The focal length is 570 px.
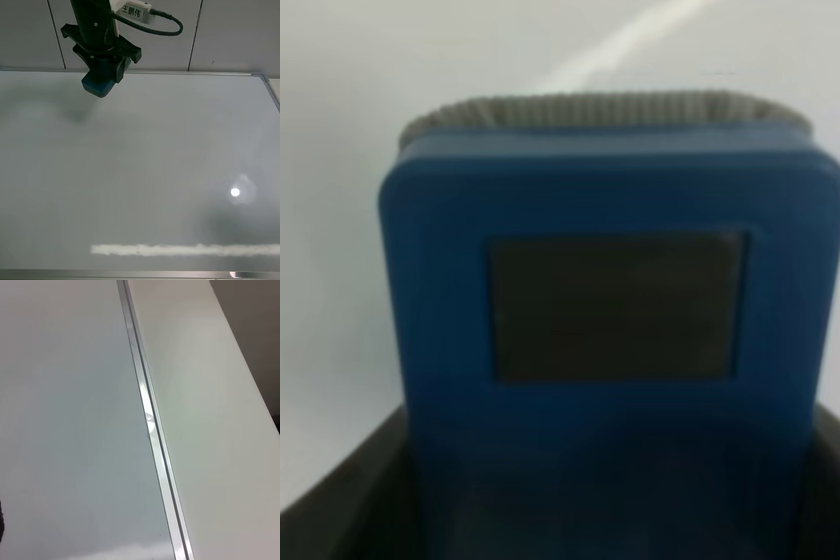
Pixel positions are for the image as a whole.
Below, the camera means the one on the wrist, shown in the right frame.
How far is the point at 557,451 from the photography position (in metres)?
0.088

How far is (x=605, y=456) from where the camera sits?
0.088 m

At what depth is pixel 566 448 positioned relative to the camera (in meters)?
0.088

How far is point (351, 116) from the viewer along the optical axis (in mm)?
209

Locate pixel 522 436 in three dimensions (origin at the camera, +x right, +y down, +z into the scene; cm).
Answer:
(-0.6, 2.3, 8.7)

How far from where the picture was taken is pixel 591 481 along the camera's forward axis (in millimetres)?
89

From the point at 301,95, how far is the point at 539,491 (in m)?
0.180

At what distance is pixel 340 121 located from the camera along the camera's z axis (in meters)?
0.210

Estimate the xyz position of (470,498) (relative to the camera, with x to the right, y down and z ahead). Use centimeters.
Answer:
(-1.4, 3.4, 9.1)

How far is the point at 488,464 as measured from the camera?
0.088m

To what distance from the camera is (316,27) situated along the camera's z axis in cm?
20.4
